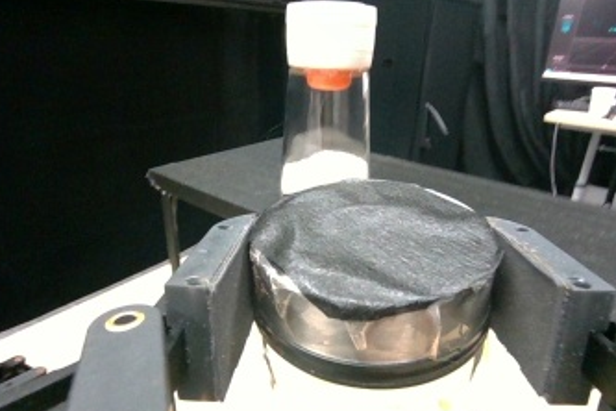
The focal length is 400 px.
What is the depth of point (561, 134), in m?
1.958
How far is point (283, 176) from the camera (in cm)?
28.1
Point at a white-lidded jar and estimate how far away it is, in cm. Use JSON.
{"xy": [332, 26], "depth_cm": 23.1}
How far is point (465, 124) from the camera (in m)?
2.256
